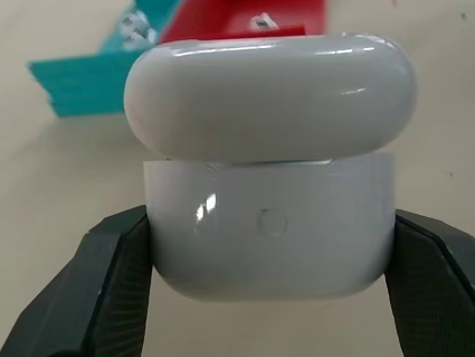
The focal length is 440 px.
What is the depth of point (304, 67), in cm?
7.6
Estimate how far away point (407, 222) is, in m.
0.089
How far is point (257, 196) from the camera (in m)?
0.083
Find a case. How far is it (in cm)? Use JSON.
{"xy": [272, 185], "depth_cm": 8.2}
